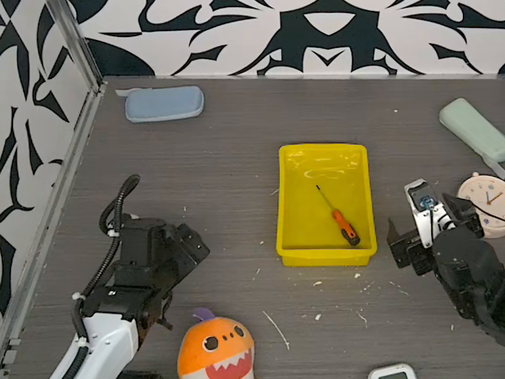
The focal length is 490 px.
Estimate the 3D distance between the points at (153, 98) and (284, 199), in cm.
43.7
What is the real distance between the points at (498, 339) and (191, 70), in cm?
95.4
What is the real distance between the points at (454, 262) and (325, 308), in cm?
36.7
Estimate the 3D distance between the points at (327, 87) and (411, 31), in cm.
25.0
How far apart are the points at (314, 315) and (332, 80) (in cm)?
61.8
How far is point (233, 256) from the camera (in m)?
0.955
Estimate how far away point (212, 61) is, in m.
1.245
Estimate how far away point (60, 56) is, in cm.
114.3
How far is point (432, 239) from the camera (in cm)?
61.0
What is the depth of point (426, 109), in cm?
116.9
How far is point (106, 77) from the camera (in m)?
1.272
